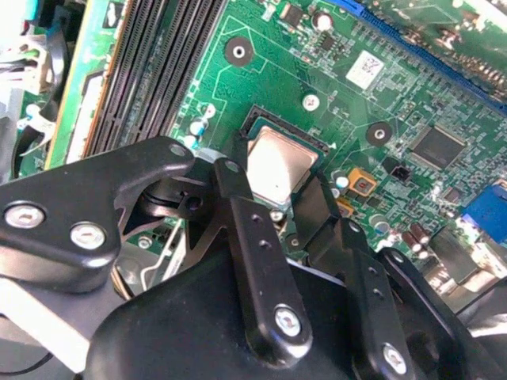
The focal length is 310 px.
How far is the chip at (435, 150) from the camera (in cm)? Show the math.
Physical size: about 1.7 cm
Edge pixels: (427, 164), (447, 132)
Apparent size = sqrt((447 - 427)^2 + (164 - 132)^2) = 38 px
Depth = focal length * physical size / apparent size = 310 * 1.7 / 38 = 13.9 cm
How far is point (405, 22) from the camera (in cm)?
9.9
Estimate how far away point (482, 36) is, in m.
0.073
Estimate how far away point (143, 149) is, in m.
0.098
